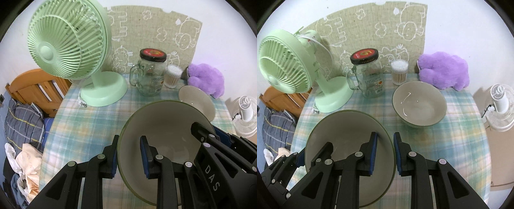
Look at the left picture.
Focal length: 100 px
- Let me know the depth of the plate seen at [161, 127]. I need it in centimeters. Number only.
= 14.0
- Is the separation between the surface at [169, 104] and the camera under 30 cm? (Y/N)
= Y
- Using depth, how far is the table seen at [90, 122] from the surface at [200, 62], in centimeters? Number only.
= 47.8
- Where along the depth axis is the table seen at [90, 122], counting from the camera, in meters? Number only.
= 0.265
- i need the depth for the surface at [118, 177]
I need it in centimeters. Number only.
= 18.4
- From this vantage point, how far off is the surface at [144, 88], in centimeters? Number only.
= 28.7
